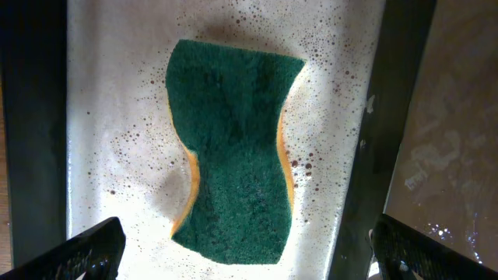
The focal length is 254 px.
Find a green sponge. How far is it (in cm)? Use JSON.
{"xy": [233, 155], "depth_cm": 12.7}
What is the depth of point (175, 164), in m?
0.157
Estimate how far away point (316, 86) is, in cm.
14.7
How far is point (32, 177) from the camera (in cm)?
14.9
